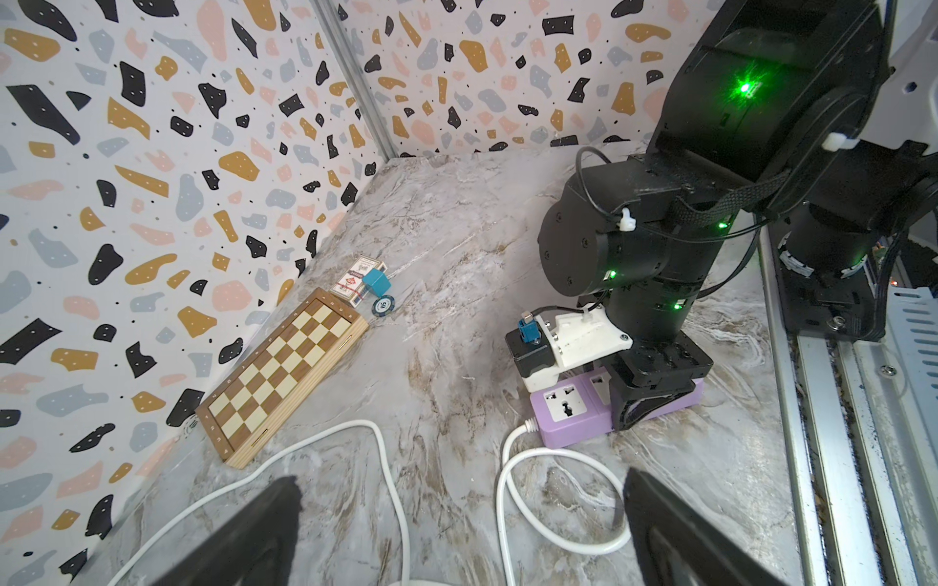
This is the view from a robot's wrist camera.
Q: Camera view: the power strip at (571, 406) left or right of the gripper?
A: Right
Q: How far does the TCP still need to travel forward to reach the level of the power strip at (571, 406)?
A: Roughly 18.3cm
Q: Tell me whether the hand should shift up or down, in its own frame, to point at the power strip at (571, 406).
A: Down
